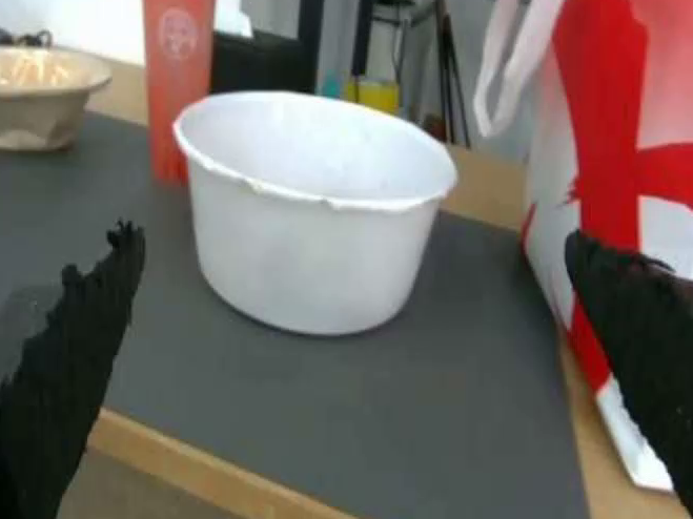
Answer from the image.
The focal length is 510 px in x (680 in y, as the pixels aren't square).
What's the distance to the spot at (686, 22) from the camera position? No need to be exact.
The camera is 29 centimeters from the spot at (686, 22).
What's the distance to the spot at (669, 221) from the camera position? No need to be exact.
The camera is 30 centimeters from the spot at (669, 221).
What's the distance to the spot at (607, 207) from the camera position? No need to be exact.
The camera is 34 centimeters from the spot at (607, 207).
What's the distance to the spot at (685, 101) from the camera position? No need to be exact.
The camera is 29 centimeters from the spot at (685, 101).
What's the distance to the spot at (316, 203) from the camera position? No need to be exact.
The camera is 33 centimeters from the spot at (316, 203).
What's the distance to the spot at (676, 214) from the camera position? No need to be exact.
The camera is 30 centimeters from the spot at (676, 214).
